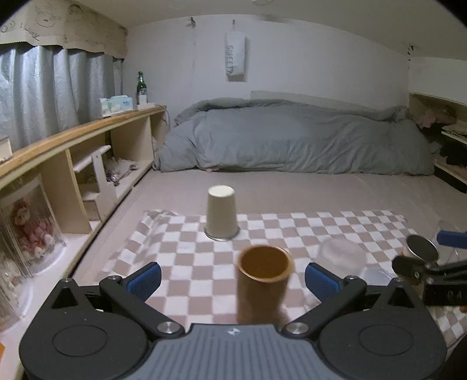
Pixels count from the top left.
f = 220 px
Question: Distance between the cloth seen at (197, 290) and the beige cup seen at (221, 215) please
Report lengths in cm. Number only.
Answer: 17.6

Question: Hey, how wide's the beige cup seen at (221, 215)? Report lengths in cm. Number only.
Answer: 6.5

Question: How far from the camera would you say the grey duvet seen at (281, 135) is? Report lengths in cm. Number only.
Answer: 108.5

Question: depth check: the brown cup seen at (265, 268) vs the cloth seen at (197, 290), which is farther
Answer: cloth

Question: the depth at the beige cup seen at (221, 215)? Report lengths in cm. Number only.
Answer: 47.4

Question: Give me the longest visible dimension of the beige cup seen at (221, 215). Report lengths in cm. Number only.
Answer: 12.3

